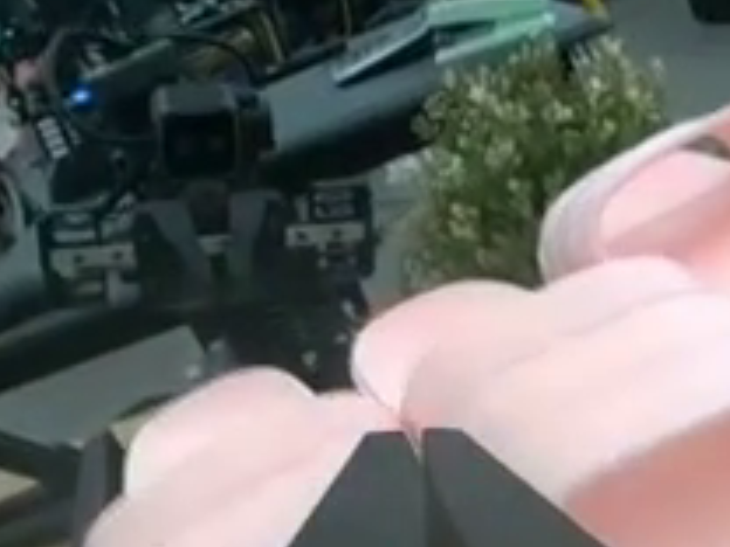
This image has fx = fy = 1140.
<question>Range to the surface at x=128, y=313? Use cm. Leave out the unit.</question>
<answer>62.6</answer>
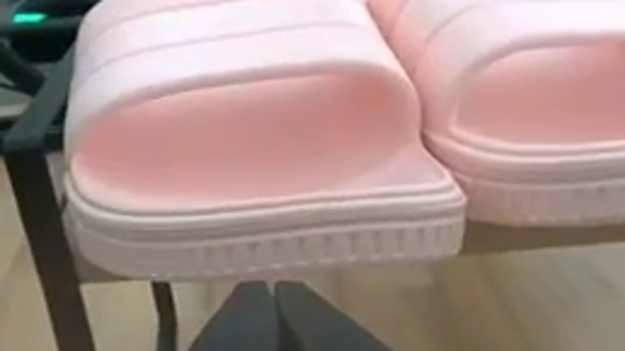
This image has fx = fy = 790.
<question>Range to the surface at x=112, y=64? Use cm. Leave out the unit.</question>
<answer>19.7</answer>
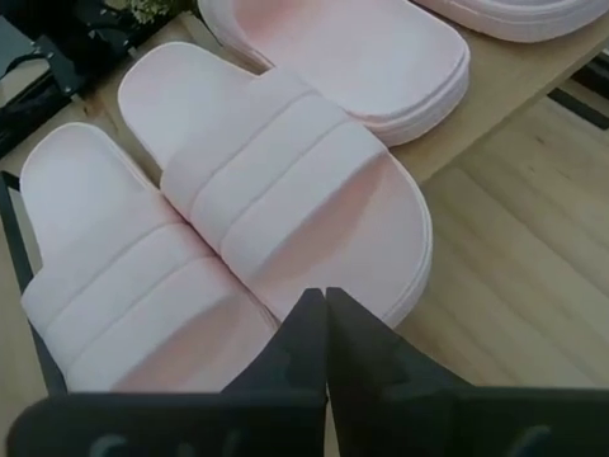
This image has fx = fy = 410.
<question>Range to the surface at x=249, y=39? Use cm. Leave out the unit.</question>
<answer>26.3</answer>
